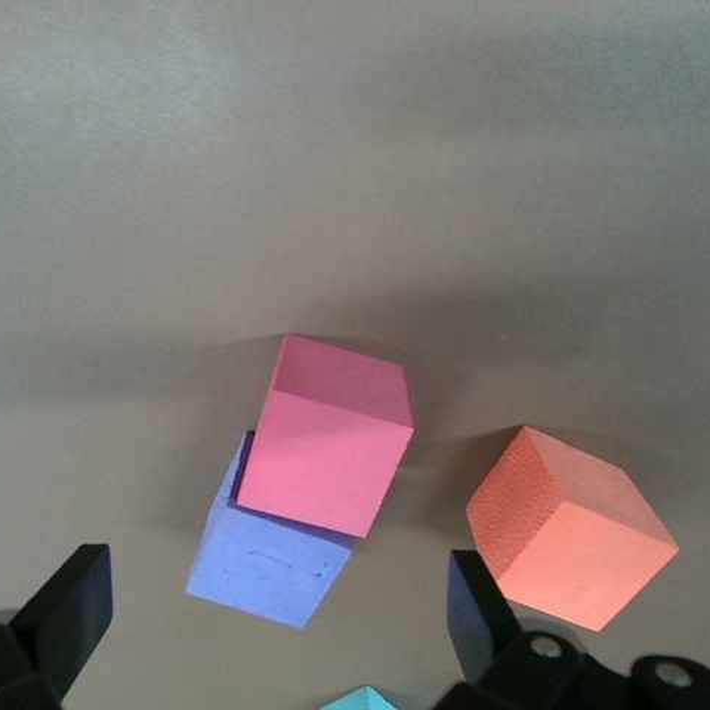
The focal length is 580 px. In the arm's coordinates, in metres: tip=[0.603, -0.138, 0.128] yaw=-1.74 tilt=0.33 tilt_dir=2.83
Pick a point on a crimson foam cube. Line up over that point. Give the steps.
Crimson foam cube: pixel (336, 428)
Going straight down, the gripper lands at: (300, 439)
Offset right in the image ≈ 0.015 m
Offset up in the image ≈ 0.006 m
Image right, in the arm's axes = (cos(yaw), sin(yaw)) = (cos(-1.74), sin(-1.74)) = (-0.168, -0.986)
Image up, in the arm's axes = (-sin(yaw), cos(yaw)) = (0.986, -0.168)
Move = offset right × image right + offset up × image up = 0.015 × (-0.168, -0.986) + 0.006 × (0.986, -0.168) = (0.003, -0.016) m
Target = tip + move = (0.603, -0.138) + (0.003, -0.016) = (0.606, -0.154) m
Distance to move = √(0.003² + (-0.016)²) = 0.016 m
Lined up to begin with (within 0.02 m)? 0.016 < 0.02, so yes
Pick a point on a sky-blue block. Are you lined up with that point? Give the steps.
Sky-blue block: pixel (264, 565)
Going straight down, the gripper lands at: (300, 439)
Offset right in the image ≈ -0.019 m
Offset up in the image ≈ -0.069 m
Image right, in the arm's axes = (cos(yaw), sin(yaw)) = (cos(-1.74), sin(-1.74)) = (-0.168, -0.986)
Image up, in the arm's axes = (-sin(yaw), cos(yaw)) = (0.986, -0.168)
Move = offset right × image right + offset up × image up = -0.019 × (-0.168, -0.986) + (-0.069) × (0.986, -0.168) = (-0.065, 0.030) m
Target = tip + move = (0.603, -0.138) + (-0.065, 0.030) = (0.538, -0.108) m
Distance to move = √((-0.065)² + 0.030²) = 0.072 m
Lined up (within 0.02 m)? 0.072 ≥ 0.02, so no
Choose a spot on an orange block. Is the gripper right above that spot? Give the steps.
Orange block: pixel (573, 540)
Going straight down, the gripper lands at: (300, 439)
Offset right in the image ≈ 0.118 m
Offset up in the image ≈ -0.052 m
Image right, in the arm's axes = (cos(yaw), sin(yaw)) = (cos(-1.74), sin(-1.74)) = (-0.168, -0.986)
Image up, in the arm's axes = (-sin(yaw), cos(yaw)) = (0.986, -0.168)
Move = offset right × image right + offset up × image up = 0.118 × (-0.168, -0.986) + (-0.052) × (0.986, -0.168) = (-0.071, -0.108) m
Target = tip + move = (0.603, -0.138) + (-0.071, -0.108) = (0.532, -0.246) m
Distance to move = √((-0.071)² + (-0.108)²) = 0.129 m
Lined up (within 0.02 m)? 0.129 ≥ 0.02, so no
